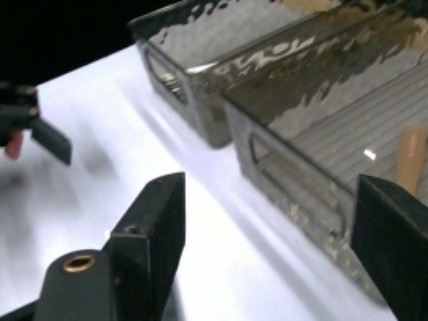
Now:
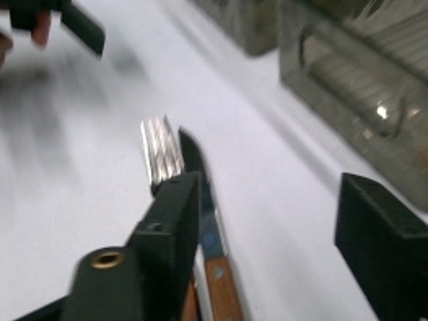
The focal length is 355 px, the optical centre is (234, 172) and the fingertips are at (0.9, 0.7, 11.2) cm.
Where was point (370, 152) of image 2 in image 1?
[327, 246]
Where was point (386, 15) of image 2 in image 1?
[337, 98]
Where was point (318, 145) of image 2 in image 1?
[279, 240]
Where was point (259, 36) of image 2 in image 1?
[220, 128]
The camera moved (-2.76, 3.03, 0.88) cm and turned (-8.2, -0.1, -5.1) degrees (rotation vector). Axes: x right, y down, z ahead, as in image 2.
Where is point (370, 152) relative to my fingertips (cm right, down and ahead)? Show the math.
Match in image 1: (327, 246)
Lens distortion: small
Without the rotation = (327, 246) rotated by (8.2, 0.1, 5.1) degrees = (321, 202)
Shift in y = 202 - 152 = 50 px
Pixels from centre = 202 - 172 = 30 px
Depth = (focal length · move down - pixels from centre · move ahead) / shift = (355 · 3.03 - 30 · 0.88) / 50 = (1075.65 - 26.4) / 50 = 1049.25 / 50 = 21.0 cm
Right of the camera = (x - centre x) · depth / focal length = (370 - 234) · 21.0 / 355 = 8.0 cm
Down from the camera = (y - centre y) · depth / focal length = (152 - 172) · 21.0 / 355 = -1.2 cm
Offset = (right, down, depth) - fingertips = (8.0, -1.2, 21.0) - (0.9, 0.7, 11.2) = (7.1, -1.9, 9.8) cm
If I closed now, would that point be between the fingertips? no
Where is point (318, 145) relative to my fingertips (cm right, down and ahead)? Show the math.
Match in image 1: (279, 240)
Lens distortion: small
Without the rotation = (279, 240) rotated by (8.2, 0.1, 5.1) degrees = (275, 192)
Shift in y = 192 - 145 = 47 px
Pixels from centre = 192 - 172 = 20 px
Depth = (focal length · move down - pixels from centre · move ahead) / shift = (355 · 3.03 - 20 · 0.88) / 47 = (1075.65 - 17.6) / 47 = 1058.05 / 47 = 22.5 cm
Right of the camera = (x - centre x) · depth / focal length = (318 - 234) · 22.5 / 355 = 5.3 cm
Down from the camera = (y - centre y) · depth / focal length = (145 - 172) · 22.5 / 355 = -1.7 cm
Offset = (right, down, depth) - fingertips = (5.3, -1.7, 22.5) - (0.9, 0.7, 11.2) = (4.4, -2.4, 11.3) cm
If I closed now, would that point be between the fingertips? no
